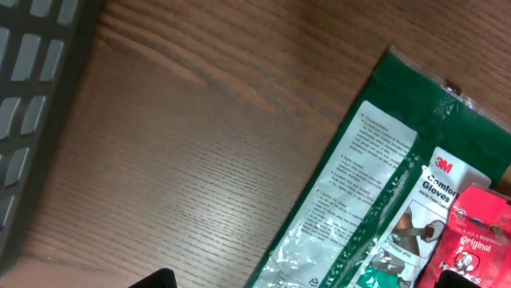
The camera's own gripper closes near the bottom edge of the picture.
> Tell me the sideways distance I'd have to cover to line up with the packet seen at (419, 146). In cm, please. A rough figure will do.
right by 9 centimetres
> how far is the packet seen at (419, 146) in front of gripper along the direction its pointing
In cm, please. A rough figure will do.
about 16 centimetres
